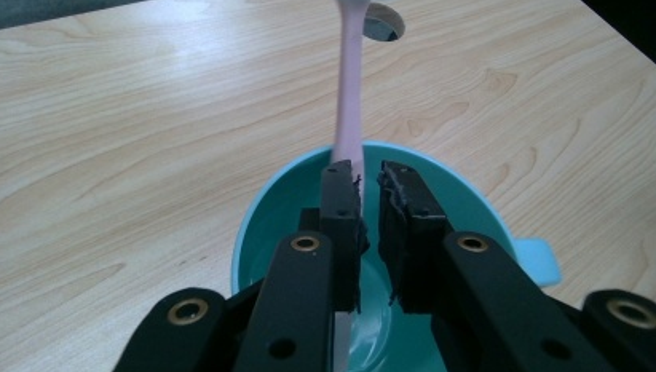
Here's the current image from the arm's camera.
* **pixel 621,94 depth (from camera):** 322 mm.
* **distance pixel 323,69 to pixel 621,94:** 288 mm.
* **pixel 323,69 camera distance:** 265 mm.
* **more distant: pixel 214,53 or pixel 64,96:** Pixel 214,53.
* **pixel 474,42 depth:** 315 mm.
